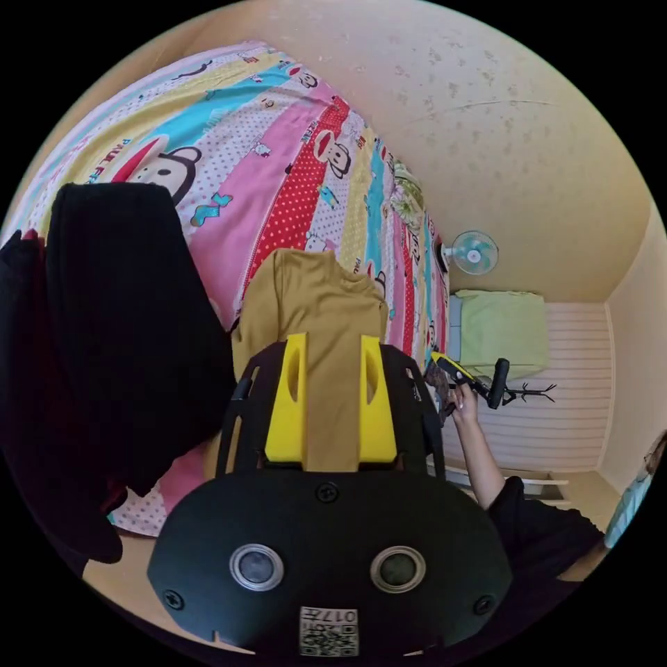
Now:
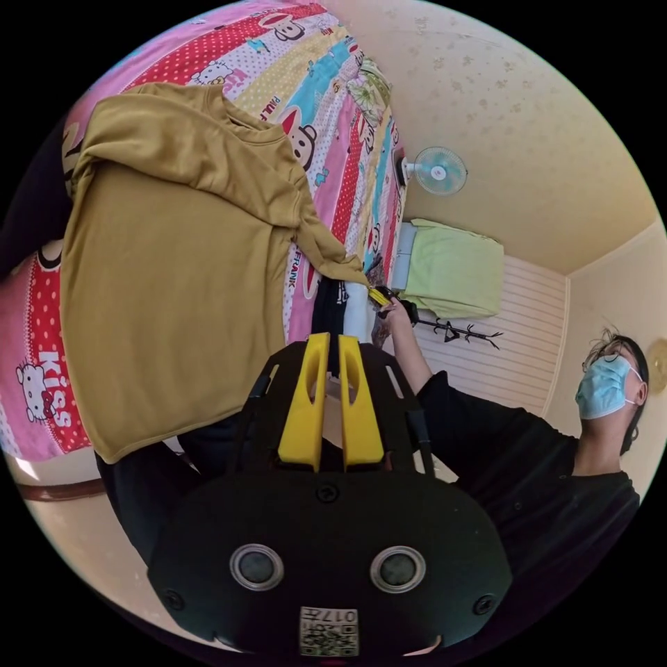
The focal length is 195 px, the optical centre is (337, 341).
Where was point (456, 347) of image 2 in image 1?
[514, 407]
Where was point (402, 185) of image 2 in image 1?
[445, 272]
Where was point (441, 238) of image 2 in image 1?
[485, 305]
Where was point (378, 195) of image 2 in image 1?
[429, 295]
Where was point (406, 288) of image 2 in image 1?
[460, 359]
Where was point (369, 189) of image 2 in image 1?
[422, 295]
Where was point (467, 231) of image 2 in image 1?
[508, 292]
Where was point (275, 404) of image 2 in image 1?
on the gripper
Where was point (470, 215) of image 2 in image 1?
[507, 277]
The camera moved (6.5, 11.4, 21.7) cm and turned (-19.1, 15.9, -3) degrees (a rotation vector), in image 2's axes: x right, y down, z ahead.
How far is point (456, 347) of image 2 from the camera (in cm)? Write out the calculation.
In image 1: (514, 407)
Lens distortion: too large to triangulate
Depth by eye ~ 189.9 cm
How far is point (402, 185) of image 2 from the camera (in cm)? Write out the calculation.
In image 1: (445, 272)
Lens distortion: too large to triangulate
Depth by eye ~ 98.5 cm
